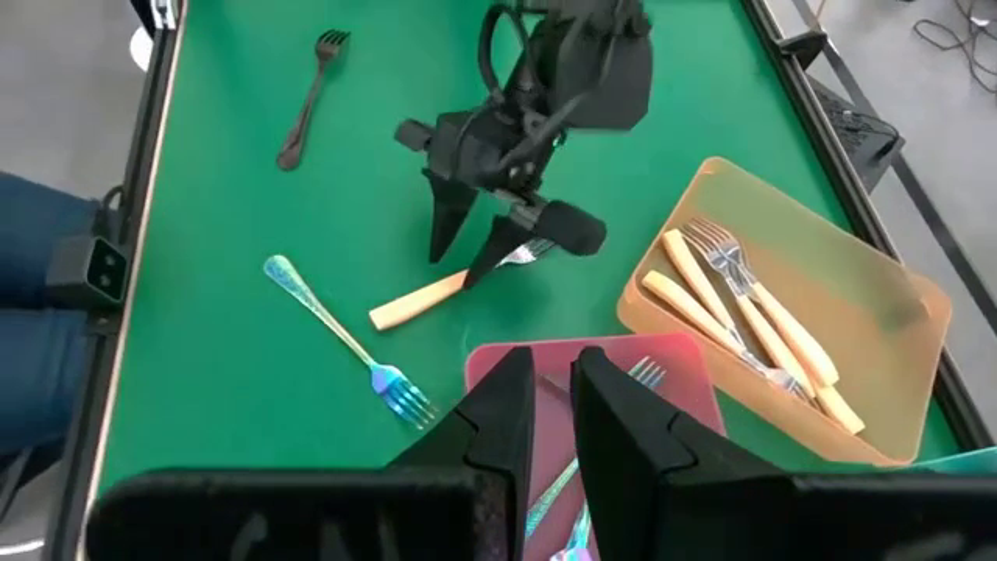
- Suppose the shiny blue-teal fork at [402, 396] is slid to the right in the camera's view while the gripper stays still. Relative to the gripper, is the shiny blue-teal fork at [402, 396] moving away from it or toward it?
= toward it
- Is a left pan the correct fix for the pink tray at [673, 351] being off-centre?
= no
